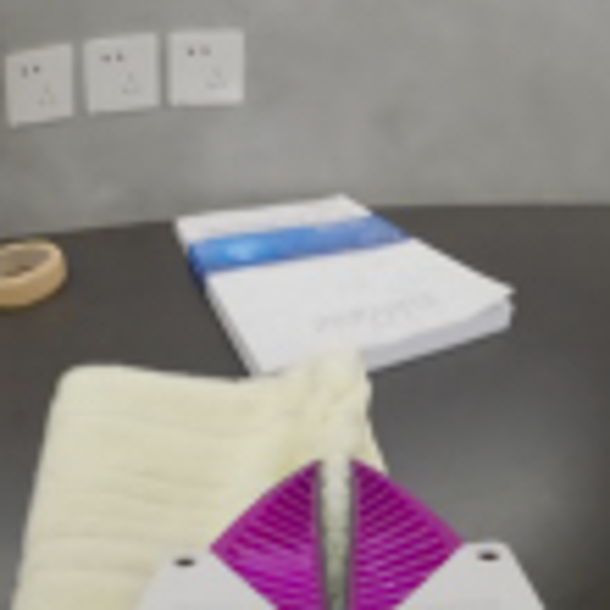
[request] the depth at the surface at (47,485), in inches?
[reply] 5.1
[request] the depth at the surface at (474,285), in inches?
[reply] 15.3
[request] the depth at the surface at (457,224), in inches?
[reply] 23.3
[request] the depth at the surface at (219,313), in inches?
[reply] 15.2
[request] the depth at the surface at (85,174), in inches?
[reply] 20.8
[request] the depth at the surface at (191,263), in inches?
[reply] 17.9
